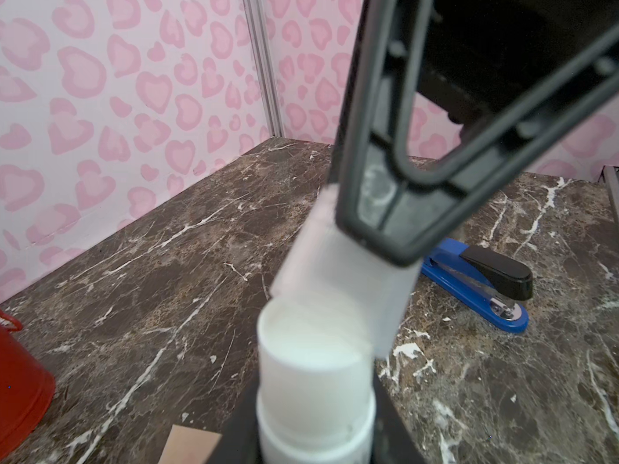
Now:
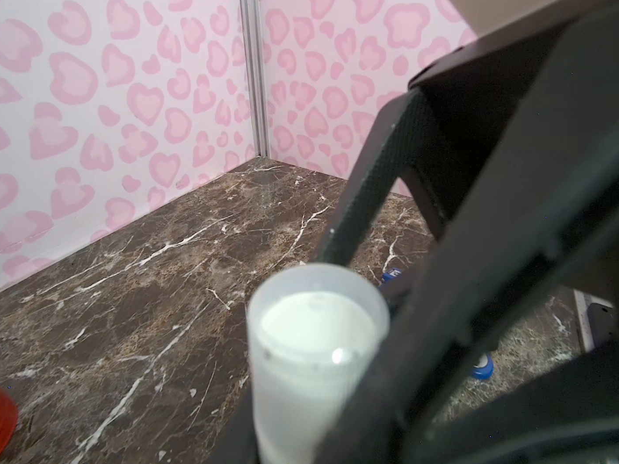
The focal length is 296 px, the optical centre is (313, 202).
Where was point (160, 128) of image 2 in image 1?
[171, 115]
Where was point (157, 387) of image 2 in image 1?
[180, 356]
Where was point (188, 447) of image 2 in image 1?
[209, 409]
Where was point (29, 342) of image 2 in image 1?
[63, 322]
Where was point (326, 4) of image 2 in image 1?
out of view
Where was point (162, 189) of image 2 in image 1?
[180, 176]
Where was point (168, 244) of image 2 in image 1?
[187, 225]
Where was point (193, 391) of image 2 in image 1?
[213, 358]
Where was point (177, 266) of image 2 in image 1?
[196, 245]
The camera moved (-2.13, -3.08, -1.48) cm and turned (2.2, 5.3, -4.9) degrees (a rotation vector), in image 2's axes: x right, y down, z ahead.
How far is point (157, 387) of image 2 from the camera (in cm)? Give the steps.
Match in image 1: (180, 356)
Lens distortion: small, but non-square pixels can throw off triangulation
Depth by eye ≈ 31.2 cm
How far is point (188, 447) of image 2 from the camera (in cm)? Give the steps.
Match in image 1: (209, 409)
Lens distortion: small, but non-square pixels can throw off triangulation
Depth by eye ≈ 26.8 cm
